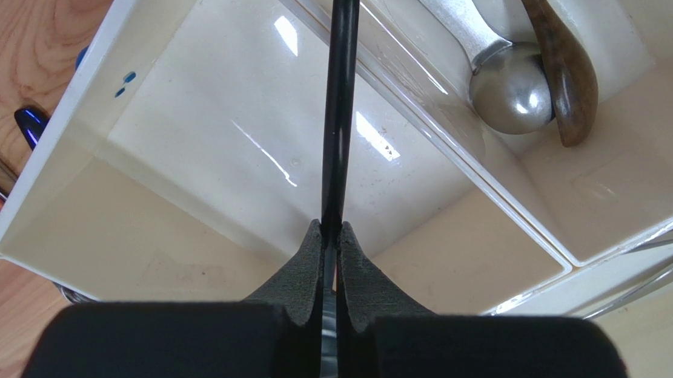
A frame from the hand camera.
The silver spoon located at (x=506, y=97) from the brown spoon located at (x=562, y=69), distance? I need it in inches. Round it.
1 inch
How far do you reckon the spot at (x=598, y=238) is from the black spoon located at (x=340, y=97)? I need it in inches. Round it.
5 inches
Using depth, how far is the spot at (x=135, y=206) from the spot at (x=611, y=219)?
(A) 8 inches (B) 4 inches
A
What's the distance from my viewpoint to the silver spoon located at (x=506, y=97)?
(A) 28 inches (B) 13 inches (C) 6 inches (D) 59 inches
C
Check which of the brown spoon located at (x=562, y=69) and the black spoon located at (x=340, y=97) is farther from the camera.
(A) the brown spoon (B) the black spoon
A
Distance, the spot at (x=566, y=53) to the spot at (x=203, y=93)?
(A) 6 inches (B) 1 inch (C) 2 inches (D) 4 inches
A
